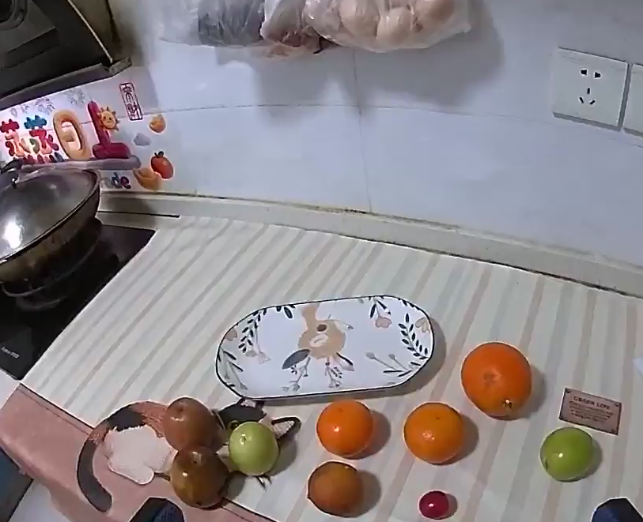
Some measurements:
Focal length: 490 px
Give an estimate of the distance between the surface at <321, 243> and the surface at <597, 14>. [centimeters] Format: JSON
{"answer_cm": 55.5}
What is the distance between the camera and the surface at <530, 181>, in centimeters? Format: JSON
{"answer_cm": 62.2}
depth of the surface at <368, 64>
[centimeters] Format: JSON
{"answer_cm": 63.2}
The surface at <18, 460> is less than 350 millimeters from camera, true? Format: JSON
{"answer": false}
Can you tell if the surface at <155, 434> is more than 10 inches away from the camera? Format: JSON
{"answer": true}
